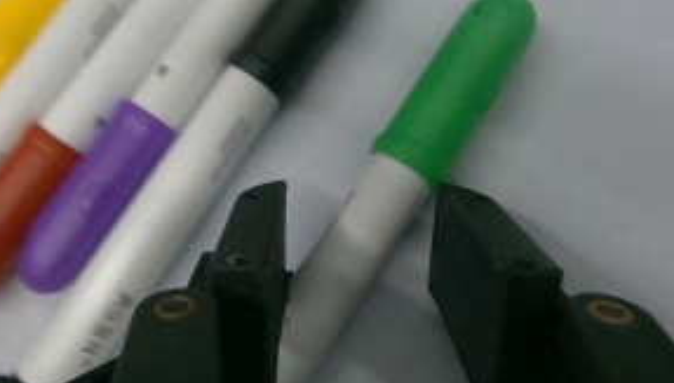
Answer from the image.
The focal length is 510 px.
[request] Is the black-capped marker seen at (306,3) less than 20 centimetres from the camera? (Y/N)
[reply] Y.
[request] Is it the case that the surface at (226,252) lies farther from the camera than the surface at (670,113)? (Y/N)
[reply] N.
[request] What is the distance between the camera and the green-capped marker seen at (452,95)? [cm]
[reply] About 11.0 centimetres.
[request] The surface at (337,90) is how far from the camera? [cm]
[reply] About 12.5 centimetres.
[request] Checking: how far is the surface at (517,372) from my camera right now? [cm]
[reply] About 7.3 centimetres.
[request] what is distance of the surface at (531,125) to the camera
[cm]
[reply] About 11.8 centimetres.
